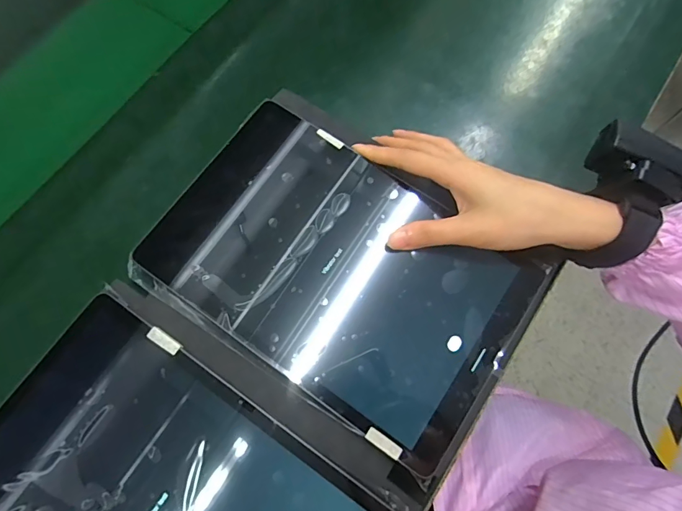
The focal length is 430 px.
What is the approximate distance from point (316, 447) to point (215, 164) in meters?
0.21

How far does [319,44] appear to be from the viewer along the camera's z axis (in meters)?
0.40

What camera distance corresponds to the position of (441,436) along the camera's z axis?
27.7 centimetres

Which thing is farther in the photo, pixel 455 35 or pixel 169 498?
pixel 455 35

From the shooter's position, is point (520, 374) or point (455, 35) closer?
point (455, 35)

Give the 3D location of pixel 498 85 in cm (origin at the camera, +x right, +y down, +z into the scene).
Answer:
(14.5, -15.7, 39.9)

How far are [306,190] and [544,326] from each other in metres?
0.95

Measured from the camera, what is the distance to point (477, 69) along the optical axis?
1.322 feet

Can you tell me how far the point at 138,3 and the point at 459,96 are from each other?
13.07 inches

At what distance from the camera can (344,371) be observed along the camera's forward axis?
284 mm

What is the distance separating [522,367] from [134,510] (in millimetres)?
982

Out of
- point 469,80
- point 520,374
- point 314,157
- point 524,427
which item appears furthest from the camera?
point 520,374

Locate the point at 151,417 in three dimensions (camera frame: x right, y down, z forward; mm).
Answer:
(-122, 105, 272)

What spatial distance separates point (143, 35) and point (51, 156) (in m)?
0.15

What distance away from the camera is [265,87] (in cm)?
38.6

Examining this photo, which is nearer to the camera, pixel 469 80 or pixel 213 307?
pixel 213 307

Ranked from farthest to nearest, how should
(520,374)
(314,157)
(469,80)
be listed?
(520,374), (469,80), (314,157)

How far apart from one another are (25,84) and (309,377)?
0.37m

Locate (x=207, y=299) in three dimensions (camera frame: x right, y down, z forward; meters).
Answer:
(-0.093, 0.030, 0.293)

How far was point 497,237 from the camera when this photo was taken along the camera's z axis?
0.939 feet

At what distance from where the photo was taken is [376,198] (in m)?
0.32

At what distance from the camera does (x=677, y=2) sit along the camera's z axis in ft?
1.34

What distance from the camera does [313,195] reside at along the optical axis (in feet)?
1.05
